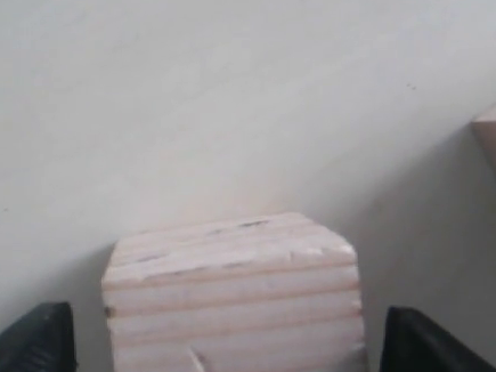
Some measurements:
Please give the three-axis offset from the jaws to the large pale wood cube @ <235, 322>. 0 centimeters left, 1 centimeter up, 1 centimeter back
